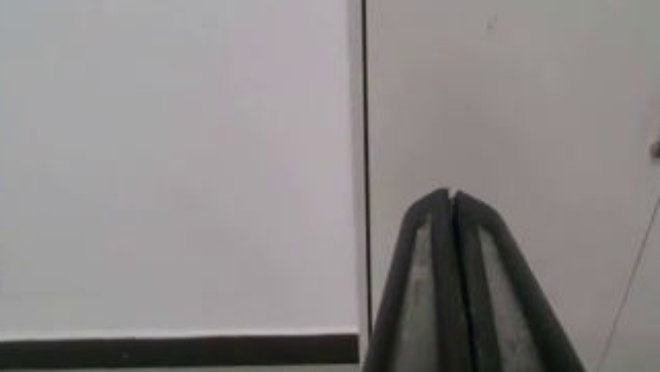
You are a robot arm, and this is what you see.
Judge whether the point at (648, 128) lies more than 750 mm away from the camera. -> no
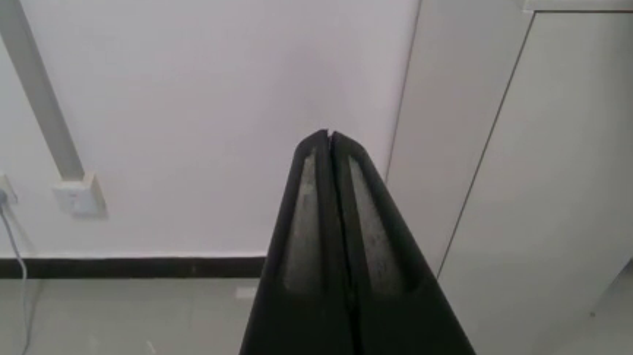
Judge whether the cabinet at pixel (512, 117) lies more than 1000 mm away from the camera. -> no
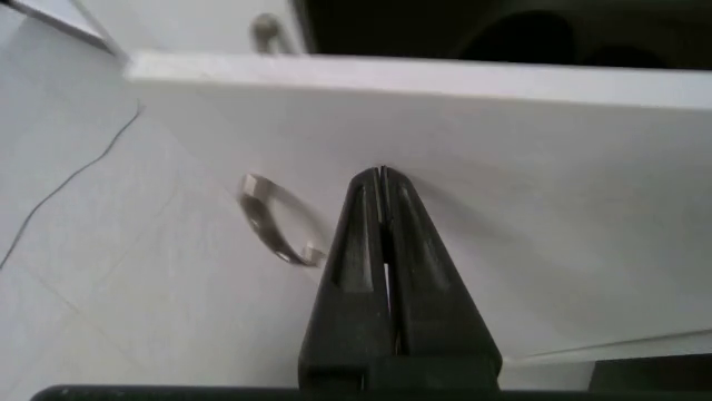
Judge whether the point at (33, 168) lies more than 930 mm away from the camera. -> yes
